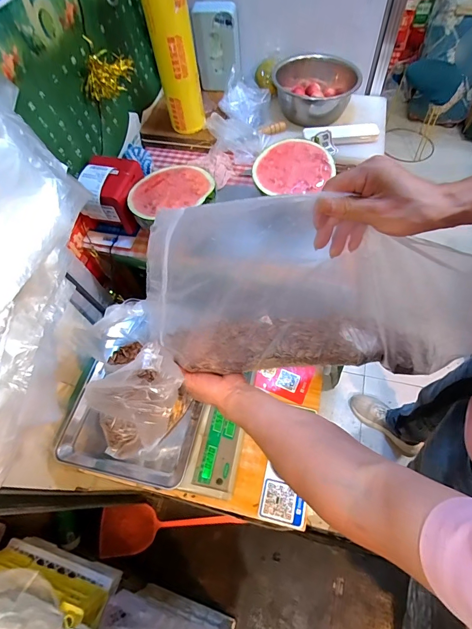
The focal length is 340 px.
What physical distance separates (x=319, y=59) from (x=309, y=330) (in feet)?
2.860

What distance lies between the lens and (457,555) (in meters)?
0.222

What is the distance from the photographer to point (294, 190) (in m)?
0.726

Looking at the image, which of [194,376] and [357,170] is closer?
[357,170]

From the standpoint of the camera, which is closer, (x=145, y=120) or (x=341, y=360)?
(x=341, y=360)

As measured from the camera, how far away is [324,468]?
0.355 m

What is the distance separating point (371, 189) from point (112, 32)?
862mm

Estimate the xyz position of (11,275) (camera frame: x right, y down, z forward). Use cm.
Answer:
(-19.6, -3.5, 30.5)

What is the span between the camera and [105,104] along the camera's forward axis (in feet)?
2.735

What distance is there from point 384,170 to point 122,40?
2.937ft

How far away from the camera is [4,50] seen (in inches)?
22.45

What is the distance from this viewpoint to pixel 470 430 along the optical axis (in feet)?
1.576

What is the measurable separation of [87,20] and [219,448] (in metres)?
0.959

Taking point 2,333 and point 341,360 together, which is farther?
point 341,360

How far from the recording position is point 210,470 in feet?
2.077

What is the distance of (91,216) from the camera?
76.3 centimetres

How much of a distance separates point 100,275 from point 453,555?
87.2 cm

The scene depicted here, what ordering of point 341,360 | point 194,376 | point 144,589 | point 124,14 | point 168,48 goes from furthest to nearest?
1. point 144,589
2. point 124,14
3. point 168,48
4. point 341,360
5. point 194,376

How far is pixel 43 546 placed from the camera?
0.935 m

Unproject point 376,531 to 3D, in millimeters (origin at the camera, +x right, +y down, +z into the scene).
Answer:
(122, 188, 291)

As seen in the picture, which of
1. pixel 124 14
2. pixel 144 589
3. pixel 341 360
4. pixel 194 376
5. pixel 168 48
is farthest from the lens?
pixel 144 589

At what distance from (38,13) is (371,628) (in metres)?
1.729

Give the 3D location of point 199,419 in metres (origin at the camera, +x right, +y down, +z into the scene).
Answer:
(-0.068, 0.199, 0.648)
